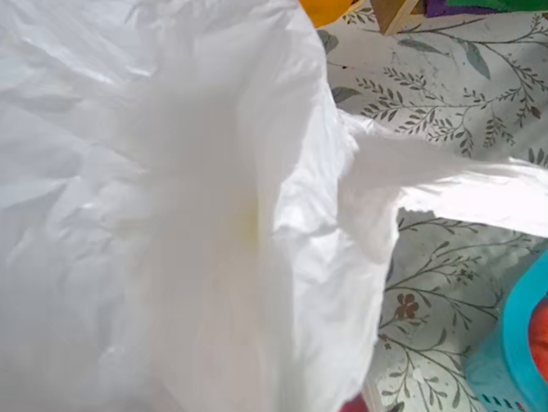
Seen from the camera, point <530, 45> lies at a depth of 453 millimeters.
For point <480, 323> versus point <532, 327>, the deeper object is point <480, 323>.
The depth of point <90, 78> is 208 millimeters.
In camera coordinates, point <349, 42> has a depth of 408 millimeters.
